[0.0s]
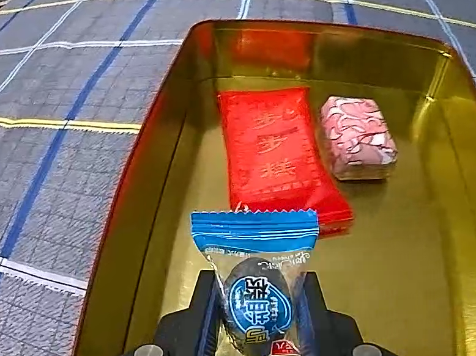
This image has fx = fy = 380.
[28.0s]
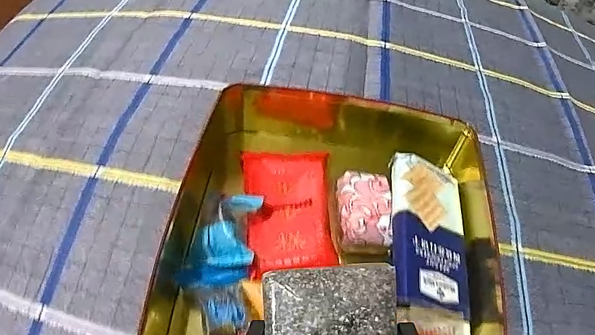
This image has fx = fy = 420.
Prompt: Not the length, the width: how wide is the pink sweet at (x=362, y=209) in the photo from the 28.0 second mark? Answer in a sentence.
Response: To grasp the pink sweet at (x=362, y=209) in the photo from the 28.0 second mark, the gripper must open about 1.3 in.

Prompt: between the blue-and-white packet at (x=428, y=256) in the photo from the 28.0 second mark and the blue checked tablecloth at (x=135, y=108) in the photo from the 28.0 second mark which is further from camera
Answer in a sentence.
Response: As for the blue-and-white packet at (x=428, y=256) in the photo from the 28.0 second mark and the blue checked tablecloth at (x=135, y=108) in the photo from the 28.0 second mark, the farther away is the blue checked tablecloth.

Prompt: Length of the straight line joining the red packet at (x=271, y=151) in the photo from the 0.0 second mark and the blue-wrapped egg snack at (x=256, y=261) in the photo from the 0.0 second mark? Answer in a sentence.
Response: The Euclidean distance from the red packet at (x=271, y=151) in the photo from the 0.0 second mark to the blue-wrapped egg snack at (x=256, y=261) in the photo from the 0.0 second mark measures 3.9 in.

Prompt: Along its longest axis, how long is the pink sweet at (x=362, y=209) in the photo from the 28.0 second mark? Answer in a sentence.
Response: Physically, the pink sweet at (x=362, y=209) in the photo from the 28.0 second mark is about 2.1 in in length.

